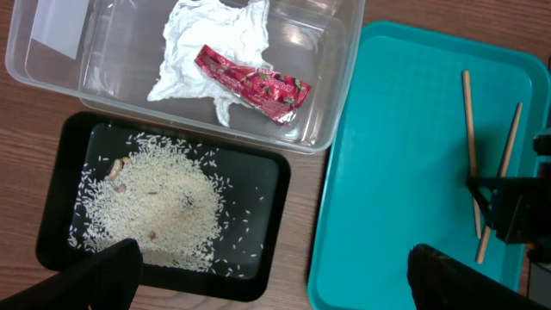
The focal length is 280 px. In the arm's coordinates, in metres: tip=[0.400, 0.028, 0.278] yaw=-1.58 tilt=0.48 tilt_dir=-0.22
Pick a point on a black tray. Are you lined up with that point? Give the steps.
Black tray: pixel (256, 169)
Going straight down, the gripper lands at: (253, 183)
Offset right in the image ≈ 0.004 m
Offset up in the image ≈ 0.020 m
Image right, in the arm's axes = (cos(yaw), sin(yaw)) = (cos(-1.58), sin(-1.58)) = (-0.009, -1.000)
Image up, in the arm's axes = (-sin(yaw), cos(yaw)) = (1.000, -0.009)
Move = offset right · image right + offset up · image up = 0.004 · (-0.009, -1.000) + 0.020 · (1.000, -0.009) = (0.020, -0.004) m
Goal = tip + move = (0.400, 0.028) + (0.020, -0.004) = (0.420, 0.024) m
Length of the move = √(0.020² + (-0.004)²) = 0.02040 m
Lined up (within 0.02 m)? 0.02040 ≥ 0.02, so no
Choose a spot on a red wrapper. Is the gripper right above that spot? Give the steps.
Red wrapper: pixel (276, 93)
Going straight down, the gripper lands at: (253, 183)
Offset right in the image ≈ 0.026 m
Offset up in the image ≈ 0.112 m
Image right, in the arm's axes = (cos(yaw), sin(yaw)) = (cos(-1.58), sin(-1.58)) = (-0.009, -1.000)
Image up, in the arm's axes = (-sin(yaw), cos(yaw)) = (1.000, -0.009)
Move = offset right · image right + offset up · image up = 0.026 · (-0.009, -1.000) + 0.112 · (1.000, -0.009) = (0.112, -0.027) m
Goal = tip + move = (0.400, 0.028) + (0.112, -0.027) = (0.512, 0.001) m
Length of the move = √(0.112² + (-0.027)²) = 0.115 m
Lined up (within 0.02 m)? 0.115 ≥ 0.02, so no
